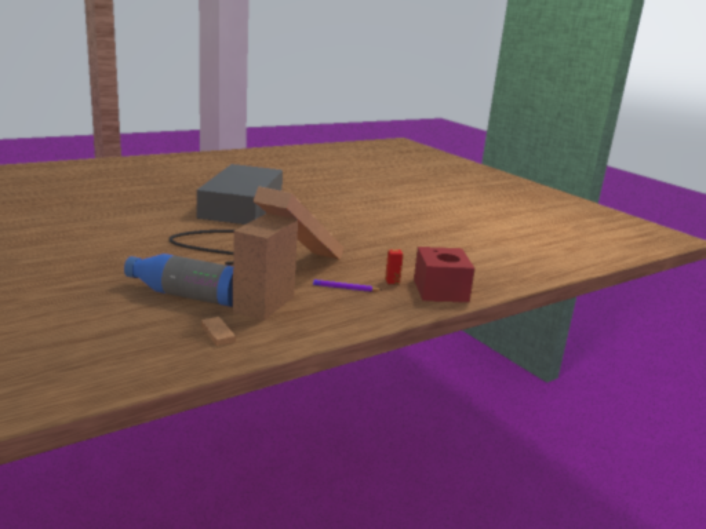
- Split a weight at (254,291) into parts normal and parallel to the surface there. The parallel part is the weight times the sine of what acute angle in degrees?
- 90°
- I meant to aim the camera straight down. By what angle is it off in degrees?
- 68°
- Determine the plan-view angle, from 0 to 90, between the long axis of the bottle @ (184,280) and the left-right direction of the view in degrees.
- 16°
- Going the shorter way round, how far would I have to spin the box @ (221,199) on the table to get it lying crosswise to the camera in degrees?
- 82°
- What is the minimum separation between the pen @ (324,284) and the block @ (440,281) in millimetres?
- 58 mm
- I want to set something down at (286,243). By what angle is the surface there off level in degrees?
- 90°
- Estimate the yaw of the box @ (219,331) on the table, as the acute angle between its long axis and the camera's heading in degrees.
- 33°
